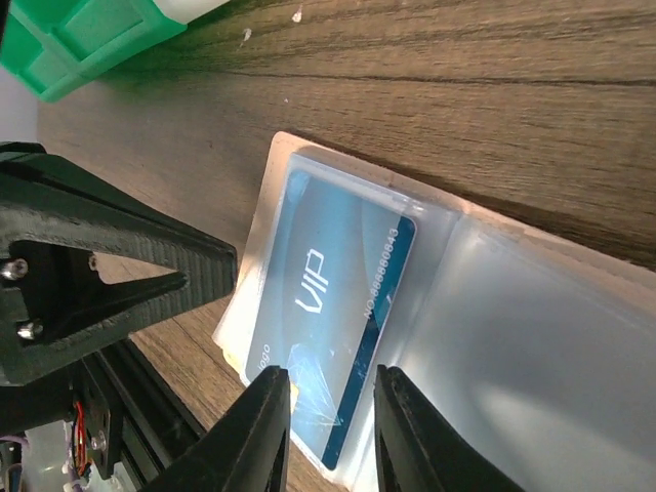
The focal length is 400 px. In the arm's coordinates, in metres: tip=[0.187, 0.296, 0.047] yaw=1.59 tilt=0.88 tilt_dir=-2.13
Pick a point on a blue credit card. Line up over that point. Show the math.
Blue credit card: pixel (340, 251)
Going straight down, the gripper lands at: (387, 370)
Offset right in the picture ≈ -0.016 m
Offset up in the picture ≈ 0.032 m
Picture right, in the arm's axes = (cos(yaw), sin(yaw)) = (cos(1.59), sin(1.59)) = (-0.019, 1.000)
Picture up, in the arm's axes = (-sin(yaw), cos(yaw)) = (-1.000, -0.019)
Move = offset right × picture right + offset up × picture up = -0.016 × (-0.019, 1.000) + 0.032 × (-1.000, -0.019) = (-0.032, -0.017) m
Target = tip + move = (0.187, 0.296) + (-0.032, -0.017) = (0.155, 0.279) m
Distance to move = √((-0.032)² + (-0.017)²) = 0.036 m
Lined up already (within 0.02 m)? 0.036 ≥ 0.02, so no
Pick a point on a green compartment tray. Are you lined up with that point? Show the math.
Green compartment tray: pixel (59, 43)
Going straight down, the gripper lands at: (387, 370)
Offset right in the picture ≈ -0.190 m
Offset up in the picture ≈ 0.144 m
Picture right, in the arm's axes = (cos(yaw), sin(yaw)) = (cos(1.59), sin(1.59)) = (-0.019, 1.000)
Picture up, in the arm's axes = (-sin(yaw), cos(yaw)) = (-1.000, -0.019)
Move = offset right × picture right + offset up × picture up = -0.190 × (-0.019, 1.000) + 0.144 × (-1.000, -0.019) = (-0.140, -0.193) m
Target = tip + move = (0.187, 0.296) + (-0.140, -0.193) = (0.047, 0.103) m
Distance to move = √((-0.140)² + (-0.193)²) = 0.238 m
Lined up (within 0.02 m)? 0.238 ≥ 0.02, so no
